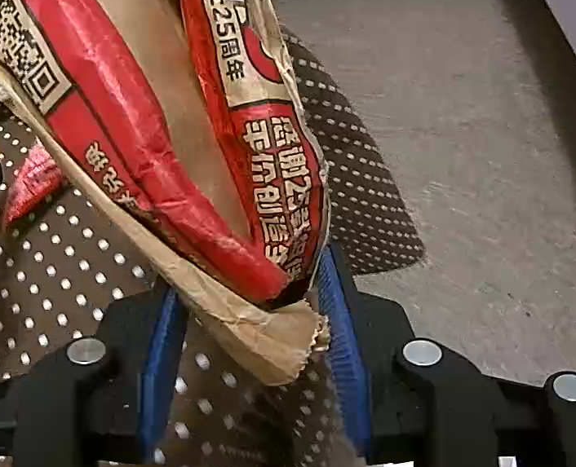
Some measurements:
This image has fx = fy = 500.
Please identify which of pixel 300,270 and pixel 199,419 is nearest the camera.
Pixel 300,270.

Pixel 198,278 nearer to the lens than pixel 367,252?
Yes.

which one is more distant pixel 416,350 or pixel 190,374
Pixel 190,374.

